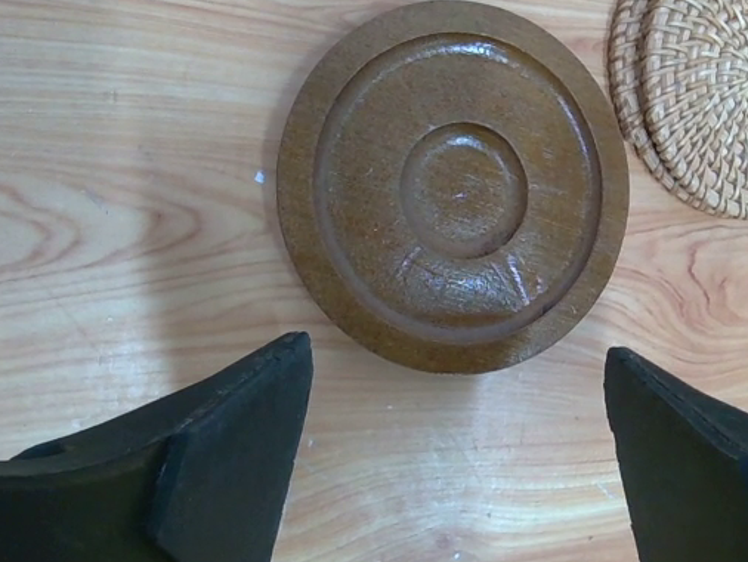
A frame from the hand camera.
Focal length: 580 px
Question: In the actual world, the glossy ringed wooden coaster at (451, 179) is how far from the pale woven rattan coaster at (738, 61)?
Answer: 4.3 inches.

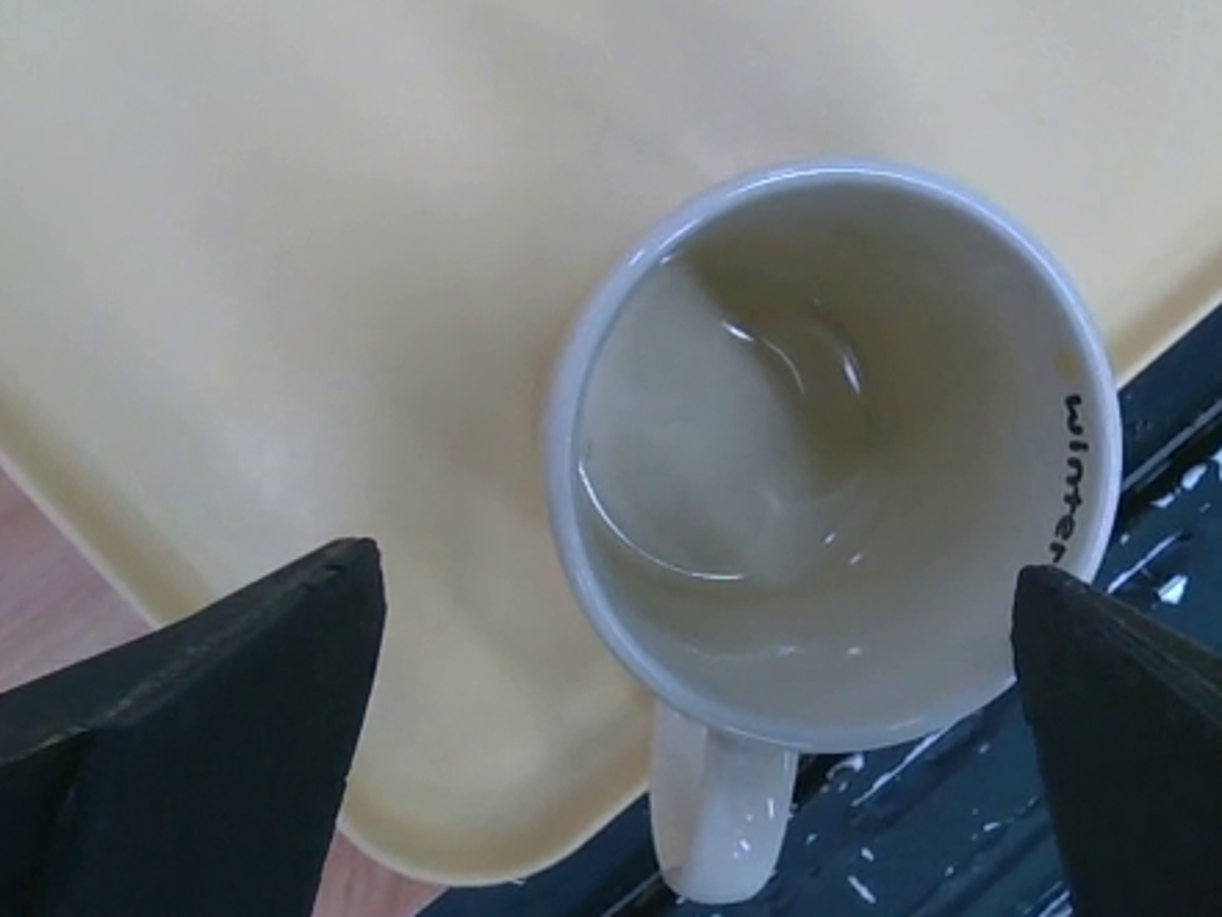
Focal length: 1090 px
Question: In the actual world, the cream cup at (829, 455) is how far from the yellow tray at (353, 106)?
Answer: 4.9 inches.

